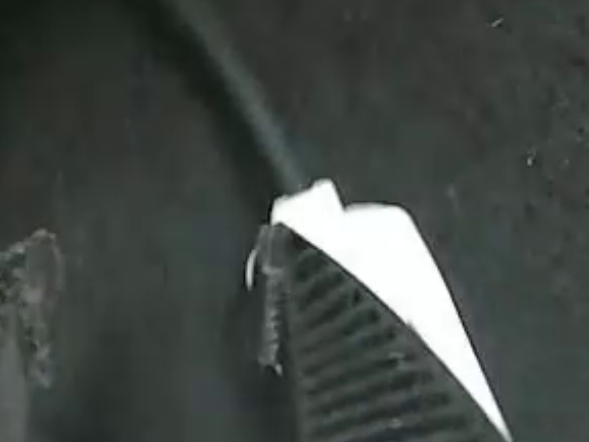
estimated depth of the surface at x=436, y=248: 0.188 meters
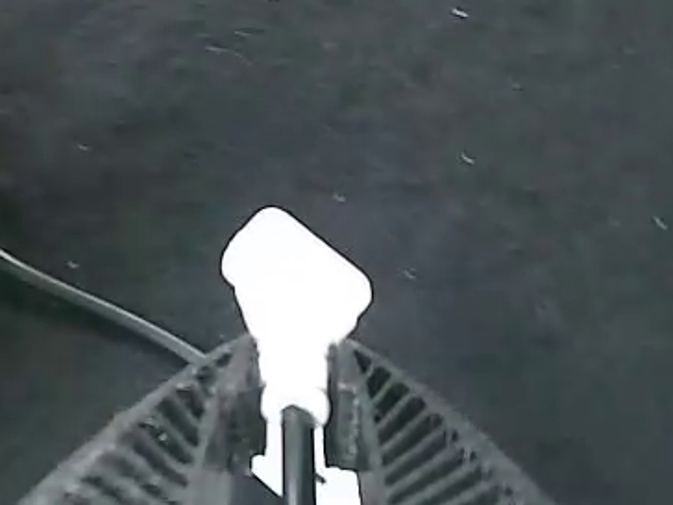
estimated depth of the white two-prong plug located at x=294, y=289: 0.135 meters
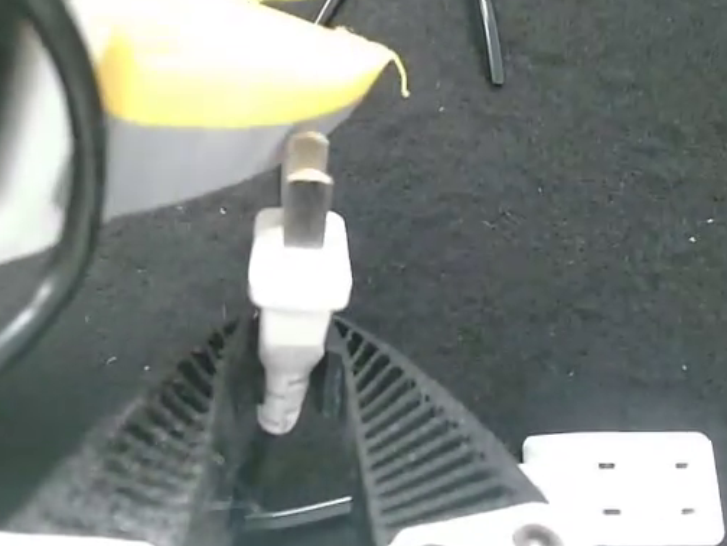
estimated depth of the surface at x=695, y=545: 0.188 meters
